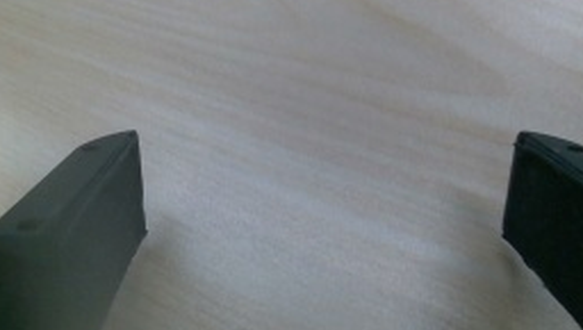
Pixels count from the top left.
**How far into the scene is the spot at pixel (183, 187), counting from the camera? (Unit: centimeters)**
approximately 11cm

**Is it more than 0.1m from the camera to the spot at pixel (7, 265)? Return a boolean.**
false

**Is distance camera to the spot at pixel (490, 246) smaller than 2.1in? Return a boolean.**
false

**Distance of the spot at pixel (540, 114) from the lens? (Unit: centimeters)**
approximately 12cm

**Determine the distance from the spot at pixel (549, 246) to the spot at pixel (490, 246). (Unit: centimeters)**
approximately 3cm

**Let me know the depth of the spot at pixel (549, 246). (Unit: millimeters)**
approximately 81mm

